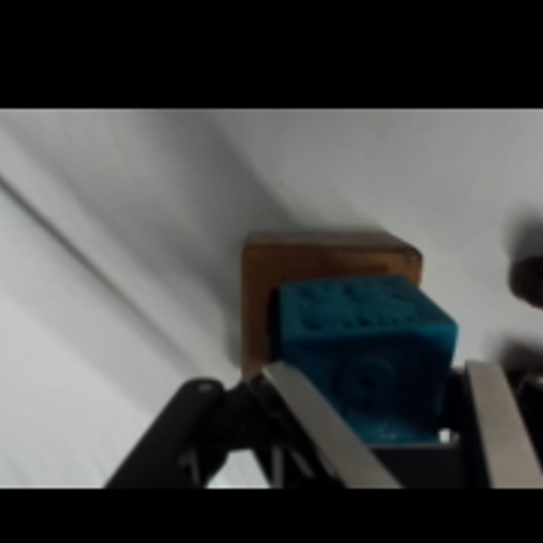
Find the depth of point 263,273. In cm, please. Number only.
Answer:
18
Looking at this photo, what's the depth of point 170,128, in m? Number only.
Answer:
0.20
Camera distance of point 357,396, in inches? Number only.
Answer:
5
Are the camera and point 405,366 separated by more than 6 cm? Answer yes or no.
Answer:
Yes.
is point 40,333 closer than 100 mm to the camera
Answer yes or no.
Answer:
No.
